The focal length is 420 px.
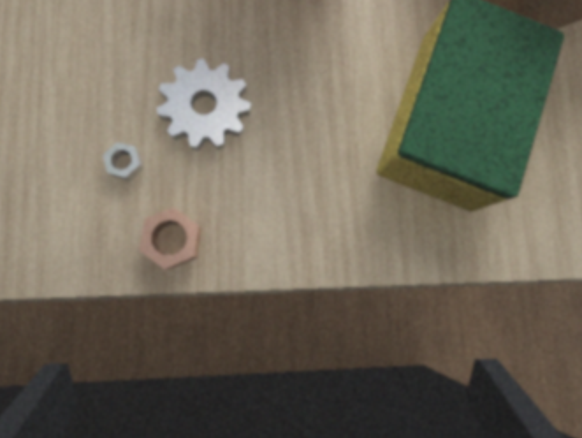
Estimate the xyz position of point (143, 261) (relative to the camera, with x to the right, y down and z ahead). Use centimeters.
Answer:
(-7.4, 2.1, 20.8)

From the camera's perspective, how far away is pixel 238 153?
0.723ft

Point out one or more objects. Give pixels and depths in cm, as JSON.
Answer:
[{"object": "gear", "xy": [199, 88], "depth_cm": 21.5}, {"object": "nut", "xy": [153, 238], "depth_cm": 20.2}, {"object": "sponge", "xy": [472, 104], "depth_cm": 19.2}]

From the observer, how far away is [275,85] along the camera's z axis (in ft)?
0.748

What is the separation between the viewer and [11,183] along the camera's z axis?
0.208 meters

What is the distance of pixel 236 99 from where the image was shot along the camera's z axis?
21.6cm

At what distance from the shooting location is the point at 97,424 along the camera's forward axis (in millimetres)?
688

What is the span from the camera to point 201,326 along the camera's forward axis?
3.435 feet

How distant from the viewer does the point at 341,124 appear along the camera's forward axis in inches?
8.98

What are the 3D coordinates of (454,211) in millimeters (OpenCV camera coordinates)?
(88, -4, 227)

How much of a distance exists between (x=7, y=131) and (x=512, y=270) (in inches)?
10.72

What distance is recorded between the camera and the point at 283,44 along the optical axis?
0.761 feet
